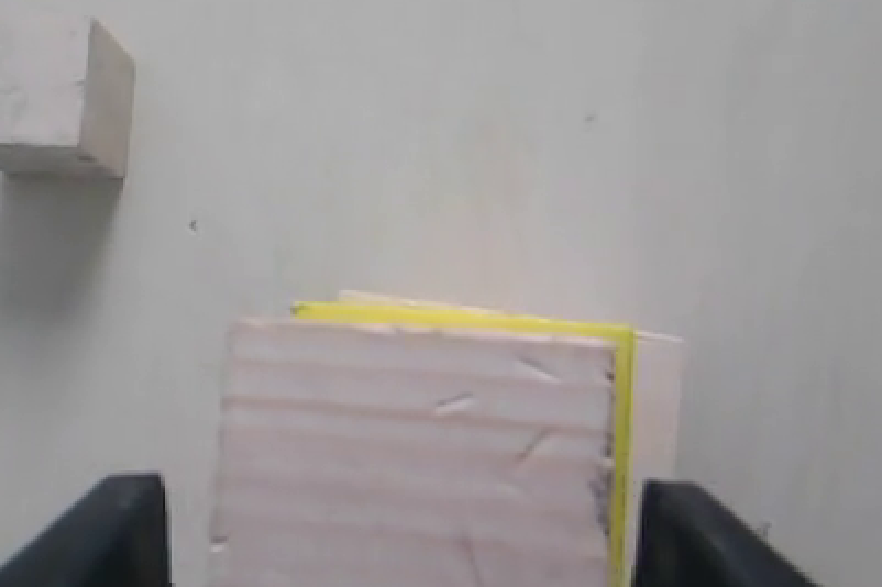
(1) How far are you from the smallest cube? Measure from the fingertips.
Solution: About 227 millimeters.
